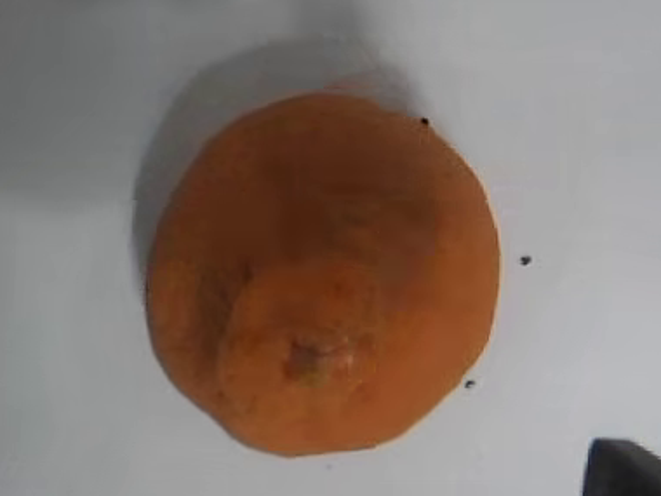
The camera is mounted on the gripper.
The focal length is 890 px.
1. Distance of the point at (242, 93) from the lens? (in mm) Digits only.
252
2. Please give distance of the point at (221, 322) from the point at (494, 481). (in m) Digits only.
0.101
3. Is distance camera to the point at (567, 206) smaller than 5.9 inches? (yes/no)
no
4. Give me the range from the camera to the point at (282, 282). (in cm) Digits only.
19.3
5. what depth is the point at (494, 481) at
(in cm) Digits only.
25.6
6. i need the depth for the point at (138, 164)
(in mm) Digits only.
257
